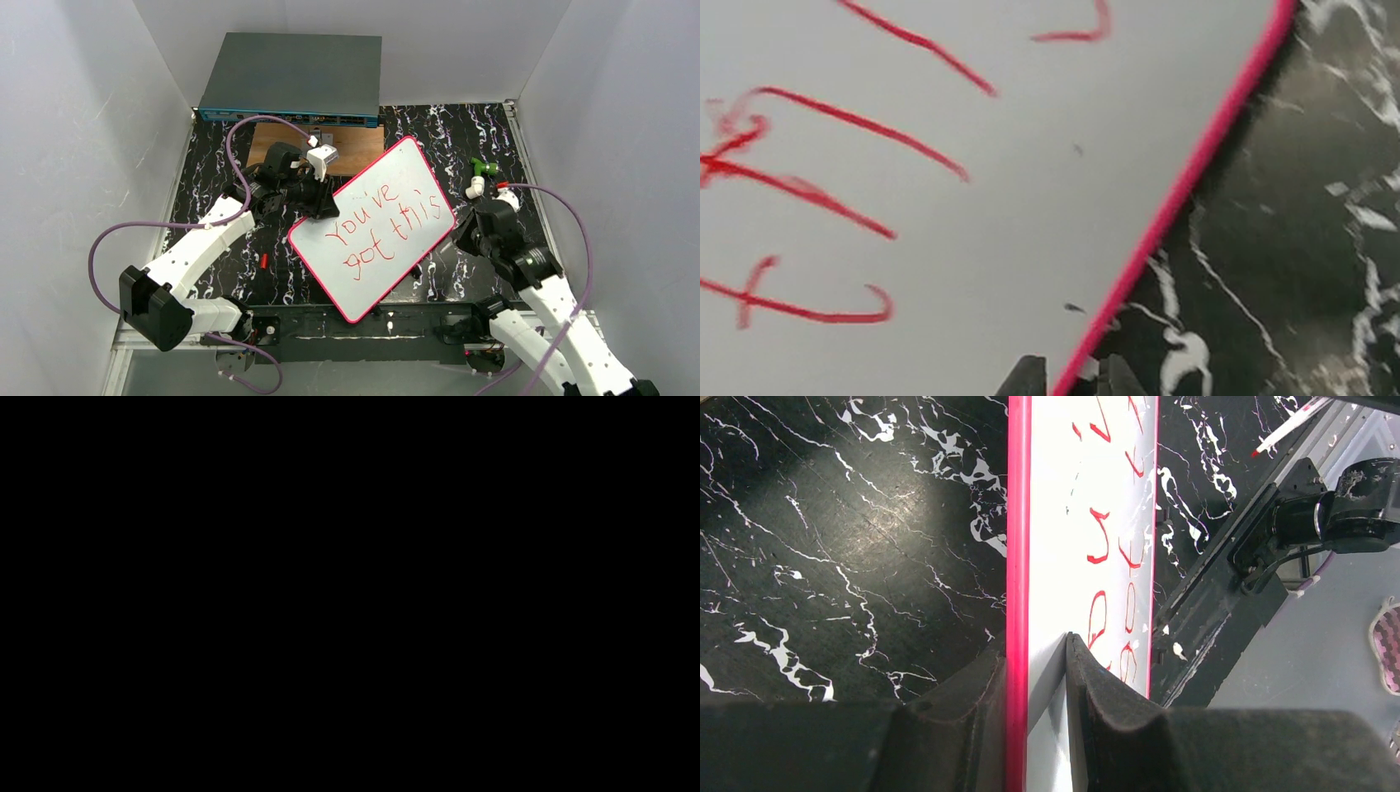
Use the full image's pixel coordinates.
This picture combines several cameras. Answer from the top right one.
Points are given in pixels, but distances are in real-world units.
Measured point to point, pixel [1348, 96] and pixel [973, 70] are 131 millimeters apart.
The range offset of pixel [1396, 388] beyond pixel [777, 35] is 37 millimeters.
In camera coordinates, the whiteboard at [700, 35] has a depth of 209 millimeters.
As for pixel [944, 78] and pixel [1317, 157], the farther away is pixel [1317, 157].
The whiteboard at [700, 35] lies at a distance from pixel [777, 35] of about 20 millimeters.
